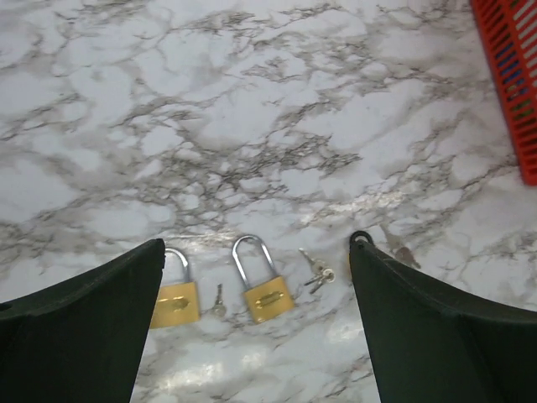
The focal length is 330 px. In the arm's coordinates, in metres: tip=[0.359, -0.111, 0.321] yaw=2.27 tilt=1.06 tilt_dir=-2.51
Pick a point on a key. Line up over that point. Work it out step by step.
Key: pixel (219, 310)
Spot straight below the gripper: (239, 259)
Offset right in the image ≈ -0.027 m
Offset up in the image ≈ -0.066 m
Image right, in the arm's axes = (cos(yaw), sin(yaw)) = (cos(2.27), sin(2.27)) = (-0.644, 0.765)
Image up, in the arm's axes = (-sin(yaw), cos(yaw)) = (-0.765, -0.644)
Move = offset right × image right + offset up × image up = -0.027 × (-0.644, 0.765) + (-0.066) × (-0.765, -0.644) = (0.068, 0.022) m
Target = tip + move = (0.359, -0.111) + (0.068, 0.022) = (0.427, -0.089) m
Length of the move = √(0.068² + 0.022²) = 0.071 m
Already lined up (within 0.02 m)? 0.071 ≥ 0.02, so no
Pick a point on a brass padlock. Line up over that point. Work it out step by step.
Brass padlock: pixel (178, 306)
Spot straight below the gripper: (239, 259)
Offset right in the image ≈ -0.079 m
Offset up in the image ≈ -0.059 m
Image right, in the arm's axes = (cos(yaw), sin(yaw)) = (cos(2.27), sin(2.27)) = (-0.644, 0.765)
Image up, in the arm's axes = (-sin(yaw), cos(yaw)) = (-0.765, -0.644)
Move = offset right × image right + offset up × image up = -0.079 × (-0.644, 0.765) + (-0.059) × (-0.765, -0.644) = (0.096, -0.022) m
Target = tip + move = (0.359, -0.111) + (0.096, -0.022) = (0.455, -0.133) m
Length of the move = √(0.096² + (-0.022)²) = 0.098 m
Already lined up (within 0.02 m)? 0.098 ≥ 0.02, so no
